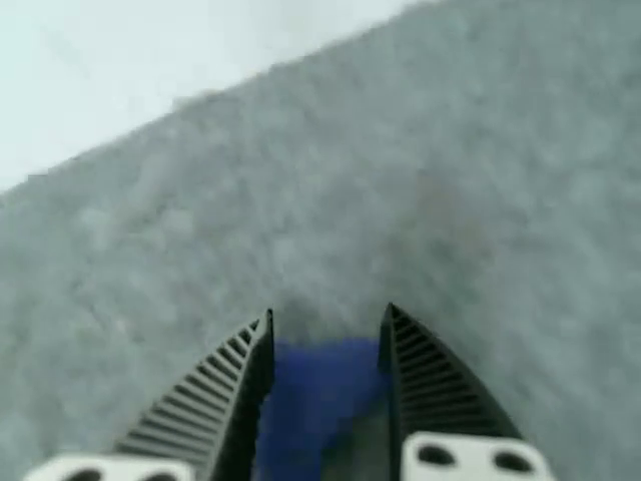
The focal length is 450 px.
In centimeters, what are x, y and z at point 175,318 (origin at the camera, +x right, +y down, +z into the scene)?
(-4.9, 2.6, 15.4)

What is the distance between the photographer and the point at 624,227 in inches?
5.37

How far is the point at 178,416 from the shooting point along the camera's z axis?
84 millimetres

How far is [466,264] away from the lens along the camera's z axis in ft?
0.462

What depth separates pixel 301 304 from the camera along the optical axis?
14.6cm

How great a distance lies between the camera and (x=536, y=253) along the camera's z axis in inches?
5.44

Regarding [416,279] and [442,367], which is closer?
[442,367]

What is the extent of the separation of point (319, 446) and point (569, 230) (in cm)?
9.8

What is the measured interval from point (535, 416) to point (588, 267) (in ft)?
0.155

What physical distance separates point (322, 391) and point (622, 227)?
0.102 metres

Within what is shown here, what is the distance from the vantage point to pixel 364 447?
0.123 meters

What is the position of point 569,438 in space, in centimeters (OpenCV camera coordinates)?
(6.2, 4.9, 11.2)

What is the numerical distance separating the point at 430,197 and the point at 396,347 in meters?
0.068

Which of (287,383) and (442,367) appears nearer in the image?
(442,367)

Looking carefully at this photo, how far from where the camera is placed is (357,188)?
16.3 cm

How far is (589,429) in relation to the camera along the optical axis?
112 mm

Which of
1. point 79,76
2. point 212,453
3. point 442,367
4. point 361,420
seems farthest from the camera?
point 79,76

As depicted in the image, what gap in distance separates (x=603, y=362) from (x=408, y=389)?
0.063 metres

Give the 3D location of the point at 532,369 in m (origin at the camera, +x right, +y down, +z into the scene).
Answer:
(0.057, 0.034, 0.123)

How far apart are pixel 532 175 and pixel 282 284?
0.091 meters

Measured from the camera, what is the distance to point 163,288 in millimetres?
160

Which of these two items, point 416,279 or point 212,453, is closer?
point 212,453

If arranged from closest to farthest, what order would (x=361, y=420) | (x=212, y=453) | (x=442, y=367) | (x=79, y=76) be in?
(x=212, y=453) < (x=442, y=367) < (x=361, y=420) < (x=79, y=76)
